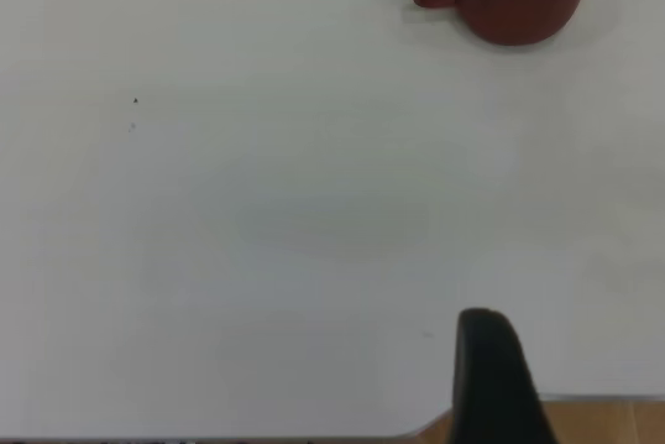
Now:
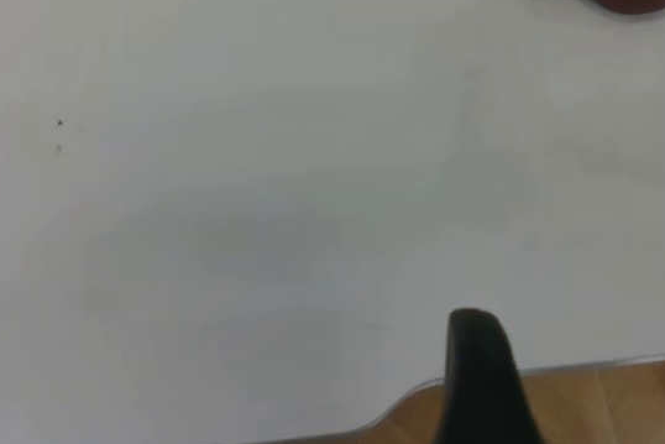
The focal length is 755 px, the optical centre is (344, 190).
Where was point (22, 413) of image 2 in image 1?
[81, 381]
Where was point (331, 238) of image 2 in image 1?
[396, 241]
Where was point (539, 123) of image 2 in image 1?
[617, 147]
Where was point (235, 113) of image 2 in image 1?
[311, 108]
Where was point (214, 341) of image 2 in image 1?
[272, 332]
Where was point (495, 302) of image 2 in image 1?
[556, 323]
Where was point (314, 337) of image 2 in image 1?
[371, 338]
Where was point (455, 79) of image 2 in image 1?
[534, 95]
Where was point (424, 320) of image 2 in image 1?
hidden
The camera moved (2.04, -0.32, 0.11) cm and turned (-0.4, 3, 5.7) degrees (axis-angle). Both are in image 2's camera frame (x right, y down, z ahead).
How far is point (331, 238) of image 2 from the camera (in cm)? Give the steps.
In image 1: (396, 241)
Lens distortion: small
Without the rotation = (396, 241) rotated by (0.4, -3, -5.7) degrees = (361, 232)
Disparity in x = 361 - 331 = 30 px
Pixels from centre = 361 - 344 = 17 px
Depth = (focal length × move right - pixels from centre × move ahead) / disparity = (755 × 2.04 - 17 × 0.11) / 30 = (1540.2 - 1.87) / 30 = 1538.33 / 30 = 51.3 cm
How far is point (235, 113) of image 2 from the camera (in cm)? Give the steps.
In image 1: (311, 108)
Lens distortion: small
Without the rotation = (311, 108) rotated by (0.4, -3, -5.7) degrees = (263, 108)
Disparity in x = 263 - 235 = 28 px
Pixels from centre = 263 - 344 = -81 px
Depth = (focal length × move right - pixels from centre × move ahead) / disparity = (755 × 2.04 - (-81) × 0.11) / 28 = (1540.2 - (-8.91)) / 28 = 1549.11 / 28 = 55.3 cm
